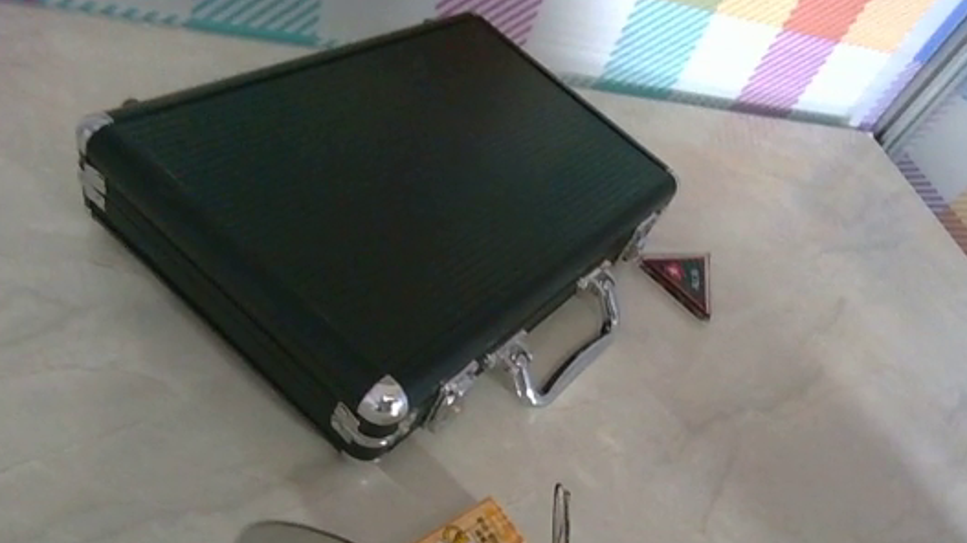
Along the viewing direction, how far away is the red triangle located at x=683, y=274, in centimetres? That's 53.1 cm.
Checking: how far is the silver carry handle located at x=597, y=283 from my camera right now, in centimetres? The camera is 45.2 cm from the silver carry handle located at x=597, y=283.
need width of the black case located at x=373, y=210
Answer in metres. roughly 0.242 m
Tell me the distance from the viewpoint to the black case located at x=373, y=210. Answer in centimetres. The depth is 36.2 cm.
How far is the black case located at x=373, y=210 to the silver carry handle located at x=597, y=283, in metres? About 0.151 m.
